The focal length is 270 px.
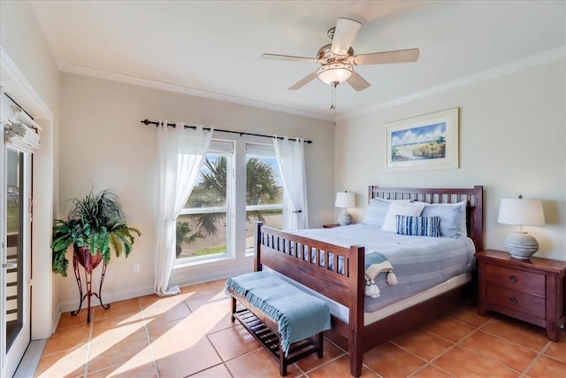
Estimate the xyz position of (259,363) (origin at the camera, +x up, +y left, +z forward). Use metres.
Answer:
(-1.31, 0.18, 2.04)

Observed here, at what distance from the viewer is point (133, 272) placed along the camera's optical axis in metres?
3.24

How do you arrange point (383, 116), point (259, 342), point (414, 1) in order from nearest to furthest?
point (414, 1) → point (259, 342) → point (383, 116)

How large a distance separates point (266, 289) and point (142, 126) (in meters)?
2.45

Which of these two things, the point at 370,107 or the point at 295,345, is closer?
the point at 295,345

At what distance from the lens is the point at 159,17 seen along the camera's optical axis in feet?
6.81

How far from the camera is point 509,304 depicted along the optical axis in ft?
8.52

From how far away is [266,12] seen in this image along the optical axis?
79.4 inches

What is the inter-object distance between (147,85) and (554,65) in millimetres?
4335

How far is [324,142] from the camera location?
16.0ft

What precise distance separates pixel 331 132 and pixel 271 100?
1.46 m

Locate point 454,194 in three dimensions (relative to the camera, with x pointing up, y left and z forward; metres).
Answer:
(-0.07, -2.11, 3.33)

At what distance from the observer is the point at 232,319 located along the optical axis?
267 centimetres

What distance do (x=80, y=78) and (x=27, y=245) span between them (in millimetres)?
1804

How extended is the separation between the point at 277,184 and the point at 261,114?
1.14 meters

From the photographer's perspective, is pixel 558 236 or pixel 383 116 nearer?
pixel 558 236

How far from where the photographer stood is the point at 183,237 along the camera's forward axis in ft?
12.1

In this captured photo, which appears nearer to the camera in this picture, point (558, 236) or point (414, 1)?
point (414, 1)

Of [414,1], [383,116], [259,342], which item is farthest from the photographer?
[383,116]

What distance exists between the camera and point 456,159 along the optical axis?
3.34 meters

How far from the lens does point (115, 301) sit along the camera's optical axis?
122 inches

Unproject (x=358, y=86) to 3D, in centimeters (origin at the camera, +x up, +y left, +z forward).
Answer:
(94, -69, 247)

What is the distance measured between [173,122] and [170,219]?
124 cm
